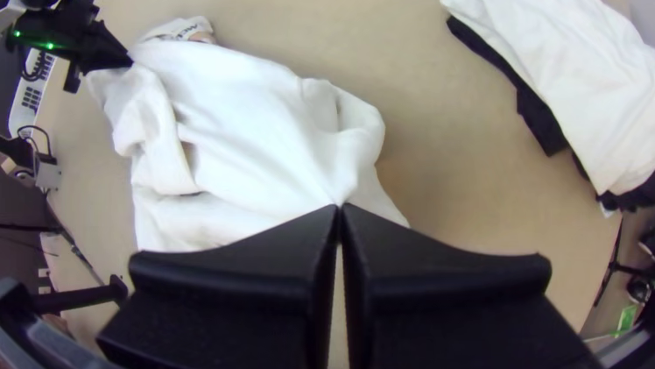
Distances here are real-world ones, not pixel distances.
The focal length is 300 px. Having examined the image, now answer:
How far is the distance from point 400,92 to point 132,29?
0.504 m

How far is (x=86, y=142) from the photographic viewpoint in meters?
0.438

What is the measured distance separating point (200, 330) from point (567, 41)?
31.8 cm

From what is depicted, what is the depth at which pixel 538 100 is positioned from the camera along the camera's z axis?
23.6 cm

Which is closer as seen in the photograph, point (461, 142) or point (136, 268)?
point (136, 268)

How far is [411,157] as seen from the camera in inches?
11.52

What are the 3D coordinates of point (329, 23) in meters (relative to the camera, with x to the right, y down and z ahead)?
(0.001, -0.191, 0.323)

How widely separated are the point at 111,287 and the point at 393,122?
1.620 feet

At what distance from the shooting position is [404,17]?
0.300 metres

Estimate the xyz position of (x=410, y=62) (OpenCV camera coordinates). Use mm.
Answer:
(90, -130, 297)

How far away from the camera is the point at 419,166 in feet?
0.952

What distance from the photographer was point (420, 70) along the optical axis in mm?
293

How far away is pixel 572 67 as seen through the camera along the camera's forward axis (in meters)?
0.190

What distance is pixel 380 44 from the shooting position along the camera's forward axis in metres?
0.306

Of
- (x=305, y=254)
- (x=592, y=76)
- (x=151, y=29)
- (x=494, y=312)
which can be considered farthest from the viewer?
(x=151, y=29)

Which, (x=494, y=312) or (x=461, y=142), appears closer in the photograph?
(x=494, y=312)

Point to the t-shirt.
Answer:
(246, 133)

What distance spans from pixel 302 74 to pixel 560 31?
285mm
